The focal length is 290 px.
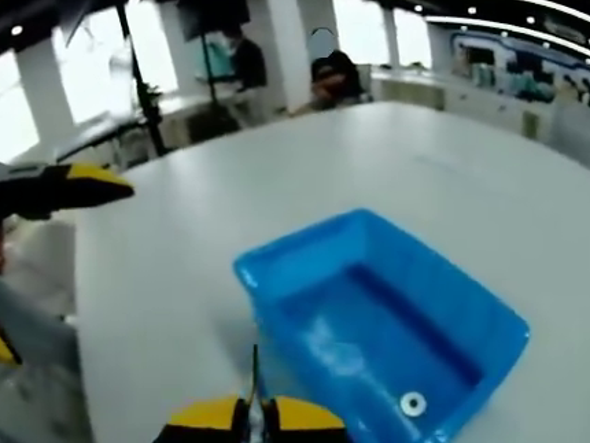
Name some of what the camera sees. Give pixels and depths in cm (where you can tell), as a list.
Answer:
- tweezers [255,380]
- container [283,265]: 21.8 cm

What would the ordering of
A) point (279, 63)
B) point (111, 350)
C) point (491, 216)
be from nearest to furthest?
point (111, 350), point (491, 216), point (279, 63)

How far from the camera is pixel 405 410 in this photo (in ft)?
0.45

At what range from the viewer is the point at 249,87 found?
7.344 ft

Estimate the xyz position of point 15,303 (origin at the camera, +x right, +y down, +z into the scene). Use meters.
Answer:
(-0.238, 0.064, 0.155)

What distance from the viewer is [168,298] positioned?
24.2cm

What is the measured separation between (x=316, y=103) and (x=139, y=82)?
1.81 metres

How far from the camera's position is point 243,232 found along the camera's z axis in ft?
1.08

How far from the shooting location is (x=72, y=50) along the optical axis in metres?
2.50

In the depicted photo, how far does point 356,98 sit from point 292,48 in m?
1.97

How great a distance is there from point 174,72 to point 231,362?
4.31 meters

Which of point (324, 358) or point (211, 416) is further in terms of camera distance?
point (324, 358)

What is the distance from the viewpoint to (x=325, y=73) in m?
2.26

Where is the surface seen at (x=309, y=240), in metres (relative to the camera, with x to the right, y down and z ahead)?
(0.011, 0.015, 0.224)

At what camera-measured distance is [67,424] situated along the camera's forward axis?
0.13 m

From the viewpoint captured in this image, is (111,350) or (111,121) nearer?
(111,350)

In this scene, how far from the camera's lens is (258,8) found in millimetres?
3696

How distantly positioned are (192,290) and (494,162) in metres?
0.60
